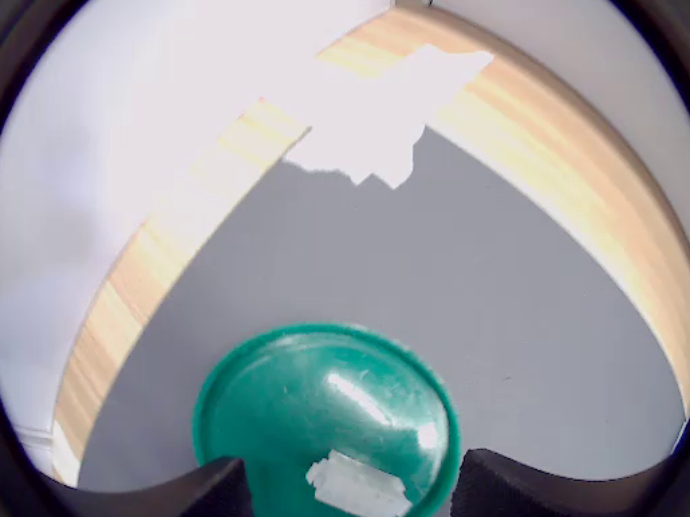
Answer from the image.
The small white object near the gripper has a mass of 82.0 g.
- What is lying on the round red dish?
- The round dish is green, not red, and a small white object is lying on it.
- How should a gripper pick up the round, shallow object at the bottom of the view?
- Grip it by its raised rim and keep it level so the thing on it doesn't slide off.
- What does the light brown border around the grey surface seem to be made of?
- Wood, or a wood-look material
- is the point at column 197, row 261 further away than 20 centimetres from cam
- no
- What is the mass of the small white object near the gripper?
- 82.0 g
